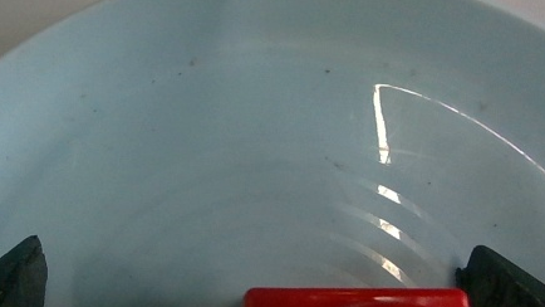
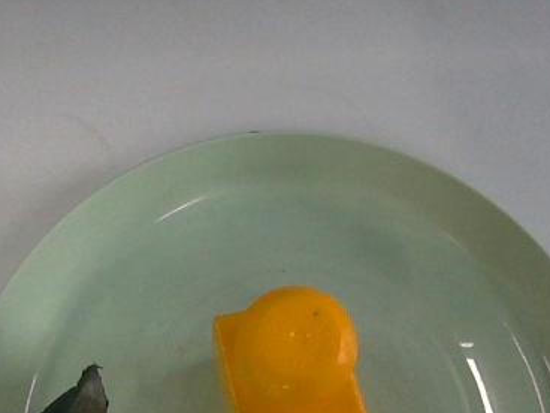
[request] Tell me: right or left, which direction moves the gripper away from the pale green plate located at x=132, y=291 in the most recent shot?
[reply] right
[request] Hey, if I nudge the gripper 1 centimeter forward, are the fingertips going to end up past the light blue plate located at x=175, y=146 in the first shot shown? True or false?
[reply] false
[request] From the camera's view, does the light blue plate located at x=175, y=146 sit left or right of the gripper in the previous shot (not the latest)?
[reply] left
